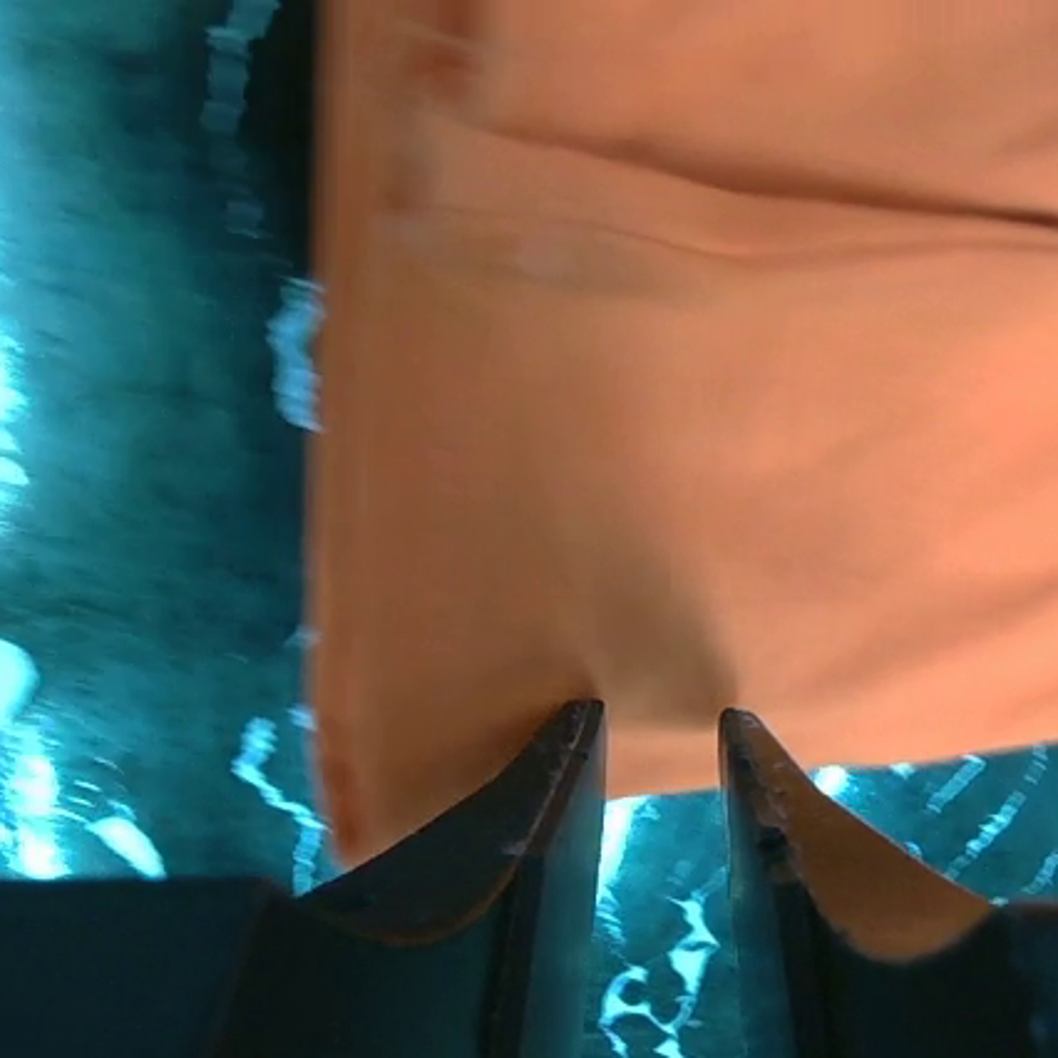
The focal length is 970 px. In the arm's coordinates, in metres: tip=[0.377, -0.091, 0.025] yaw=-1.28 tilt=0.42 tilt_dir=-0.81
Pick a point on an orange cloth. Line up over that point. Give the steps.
Orange cloth: pixel (905, 378)
Going straight down, the gripper lands at: (641, 691)
Error right in the image ≈ 0.041 m
Error up in the image ≈ 0.048 m
Image right, in the arm's axes = (cos(yaw), sin(yaw)) = (cos(-1.28), sin(-1.28)) = (0.287, -0.958)
Image up, in the arm's axes = (-sin(yaw), cos(yaw)) = (0.958, 0.287)
Move = error right × image right + error up × image up = 0.041 × (0.287, -0.958) + 0.048 × (0.958, 0.287) = (0.058, -0.026) m
Goal = tip + move = (0.377, -0.091) + (0.058, -0.026) = (0.435, -0.117) m
Length of the move = √(0.058² + (-0.026)²) = 0.064 m
Lined up already (within 0.02 m)? 0.064 ≥ 0.02, so no
